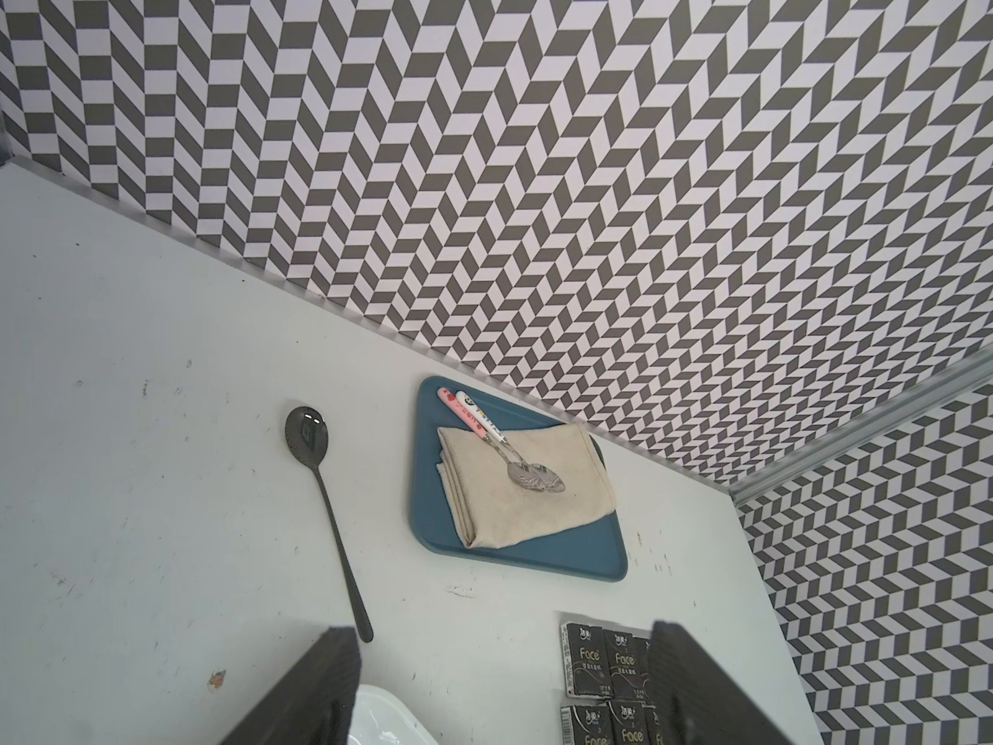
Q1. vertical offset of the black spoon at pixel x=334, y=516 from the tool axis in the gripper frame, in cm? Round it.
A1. 19cm down.

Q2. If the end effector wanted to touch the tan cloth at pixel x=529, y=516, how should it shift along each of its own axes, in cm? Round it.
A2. 6cm to the right, 26cm down, 32cm forward.

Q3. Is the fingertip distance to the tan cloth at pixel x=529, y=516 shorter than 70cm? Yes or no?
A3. Yes.

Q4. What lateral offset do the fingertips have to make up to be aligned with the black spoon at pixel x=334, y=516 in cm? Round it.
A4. 13cm to the left.

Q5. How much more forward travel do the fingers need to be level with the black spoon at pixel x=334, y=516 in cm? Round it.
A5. About 24cm.

